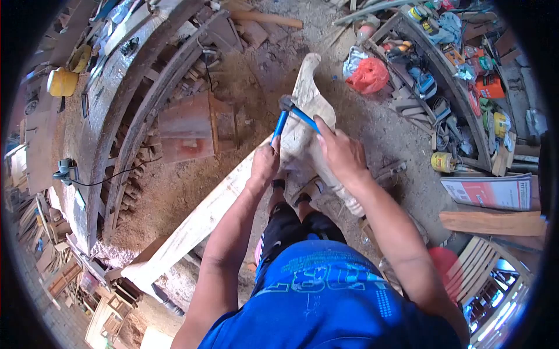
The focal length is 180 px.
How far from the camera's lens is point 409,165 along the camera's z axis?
1139 millimetres

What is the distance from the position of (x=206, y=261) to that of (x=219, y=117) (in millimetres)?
1031

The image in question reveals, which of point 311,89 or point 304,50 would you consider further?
point 304,50

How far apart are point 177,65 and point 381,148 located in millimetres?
1349

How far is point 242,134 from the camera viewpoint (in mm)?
1146

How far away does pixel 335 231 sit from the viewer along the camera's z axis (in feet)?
2.092

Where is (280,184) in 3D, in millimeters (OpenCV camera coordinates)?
(9, 43, 1122)

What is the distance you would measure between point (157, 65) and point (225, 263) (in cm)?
118.8

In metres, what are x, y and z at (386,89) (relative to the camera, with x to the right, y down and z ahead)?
(0.753, -0.621, 0.984)

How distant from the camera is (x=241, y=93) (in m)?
1.088

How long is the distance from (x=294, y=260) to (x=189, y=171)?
117.0 centimetres

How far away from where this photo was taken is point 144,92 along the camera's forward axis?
1010mm

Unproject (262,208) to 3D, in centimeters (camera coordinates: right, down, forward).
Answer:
(-12.6, 23.7, 132.5)

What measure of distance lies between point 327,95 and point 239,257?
1.073 m

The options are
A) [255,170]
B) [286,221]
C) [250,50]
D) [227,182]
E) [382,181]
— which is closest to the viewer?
[255,170]

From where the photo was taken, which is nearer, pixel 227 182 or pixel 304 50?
pixel 227 182

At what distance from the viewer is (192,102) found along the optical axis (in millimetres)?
671

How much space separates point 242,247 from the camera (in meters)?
0.377

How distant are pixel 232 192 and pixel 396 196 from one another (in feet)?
4.153

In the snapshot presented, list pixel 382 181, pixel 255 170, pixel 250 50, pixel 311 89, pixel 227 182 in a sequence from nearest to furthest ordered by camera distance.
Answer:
1. pixel 255 170
2. pixel 311 89
3. pixel 227 182
4. pixel 250 50
5. pixel 382 181

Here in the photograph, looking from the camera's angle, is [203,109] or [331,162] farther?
[203,109]

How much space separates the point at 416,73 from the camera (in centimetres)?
72.8

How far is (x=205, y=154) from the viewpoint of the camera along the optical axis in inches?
28.63
